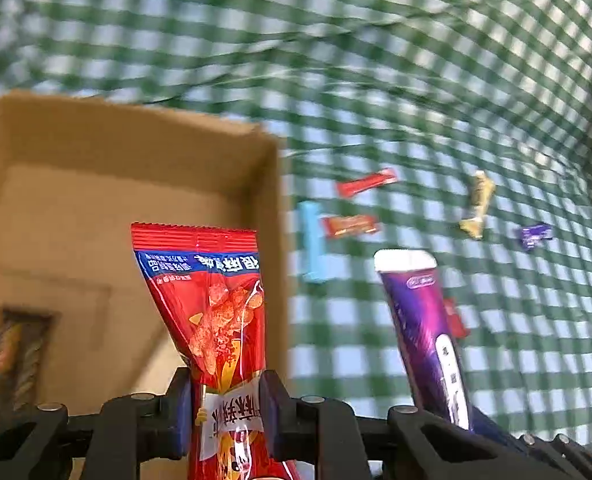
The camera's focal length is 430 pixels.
Prompt: depth of the small purple candy at (535, 236)
I need it in cm.
Response: 65.8

Prompt: Compute the norm of the vector from the red snack packet at (213, 306) to the dark snack bar at (12, 352). I need it in cm.
Response: 23.9

Prompt: Which one is closer to the lens, the green checked cloth at (414, 66) or the open cardboard box at (270, 214), in this image?
Response: open cardboard box

